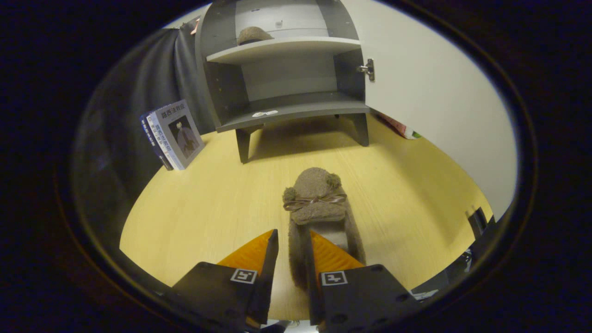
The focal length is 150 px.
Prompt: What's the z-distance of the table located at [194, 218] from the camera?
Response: 255 mm or so.

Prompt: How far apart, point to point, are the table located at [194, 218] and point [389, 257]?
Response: Looks like 373 mm.

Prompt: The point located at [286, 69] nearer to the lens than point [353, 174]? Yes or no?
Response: No.

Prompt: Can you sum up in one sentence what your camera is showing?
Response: My gripper is reaching toward a fuzzy brown slipper-like item on a light wooden table, with a small grey and white shelf unit behind it.

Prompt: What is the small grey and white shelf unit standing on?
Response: The light wooden table

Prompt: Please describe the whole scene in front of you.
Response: A light wooden tabletop fills most of the round, fisheye view, with a brown fuzzy item that looks like a slipper lying near my black and orange gripper fingers. Behind it stands a small grey and white shelf unit on legs, with something brown on an upper shelf. A book or case with a picture on its cover stands to the left in front of dark fabric, and a pale wall is on the right.

